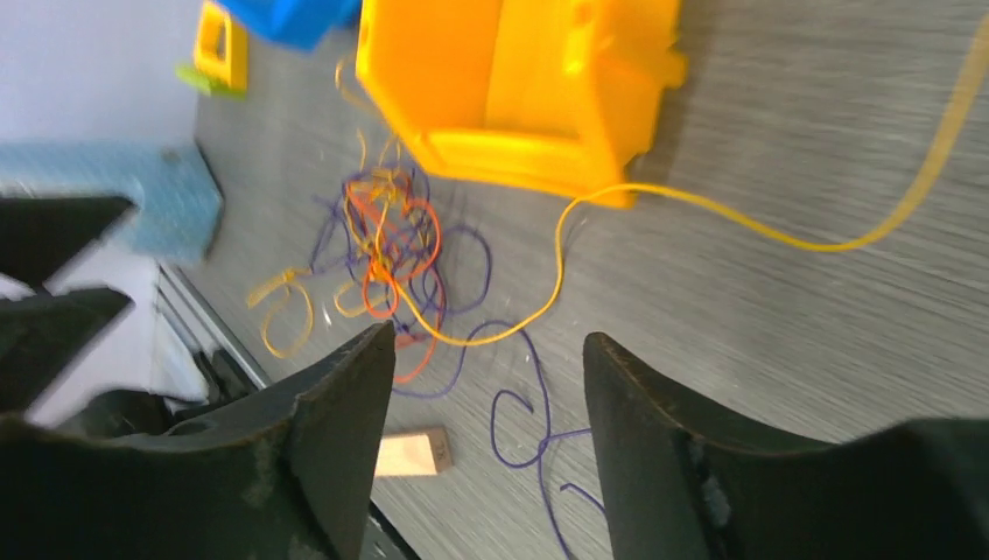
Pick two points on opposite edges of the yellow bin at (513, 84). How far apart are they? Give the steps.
Real size ≈ 12.8 cm
Opposite edges: (372, 98), (660, 98)
Size in pixels = 660 - 372 = 288 px
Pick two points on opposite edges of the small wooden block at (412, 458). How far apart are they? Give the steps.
Real size ≈ 2.7 cm
Opposite edges: (412, 432), (413, 474)
Size in pixels = √((413 - 412)² + (474 - 432)²) = 42 px
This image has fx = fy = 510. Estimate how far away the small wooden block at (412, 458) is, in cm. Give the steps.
Depth = focal length · real size / size in pixels = 510 · 2.7 / 42 = 32.8 cm
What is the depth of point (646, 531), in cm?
8.6
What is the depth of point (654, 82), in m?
0.192
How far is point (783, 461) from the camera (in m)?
0.045
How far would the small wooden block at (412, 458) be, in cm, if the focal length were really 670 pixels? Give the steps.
Depth = focal length · real size / size in pixels = 670 · 2.7 / 42 = 43.1 cm
